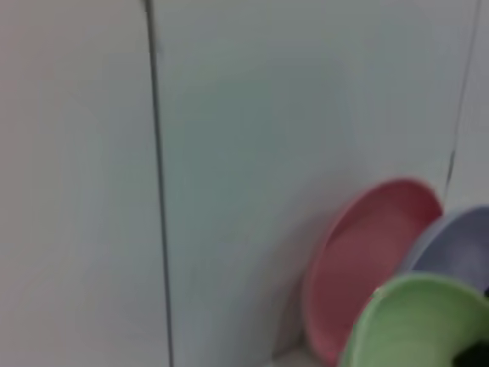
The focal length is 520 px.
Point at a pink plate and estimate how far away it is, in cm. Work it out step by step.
Pixel: (370, 260)
Endpoints: (306, 334), (413, 180)
Size in pixels = sqrt((413 - 306)**2 + (334 - 180)**2) = 188 px
Real size ~ 18.1 cm
Distance from the camera = focal length * real size / size in pixels = 520 * 18.1 / 188 = 50.1 cm
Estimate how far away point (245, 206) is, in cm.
45.8
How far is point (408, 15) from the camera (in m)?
0.512
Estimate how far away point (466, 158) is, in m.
0.672
